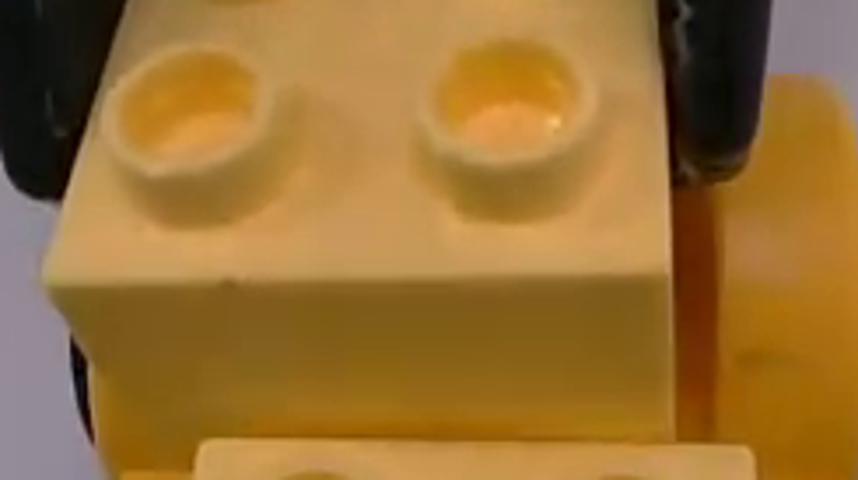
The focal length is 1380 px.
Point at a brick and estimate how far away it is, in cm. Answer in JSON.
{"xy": [358, 306], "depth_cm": 7.2}
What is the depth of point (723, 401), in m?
0.095
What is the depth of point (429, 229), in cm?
7.2
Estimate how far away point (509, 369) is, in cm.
7.6
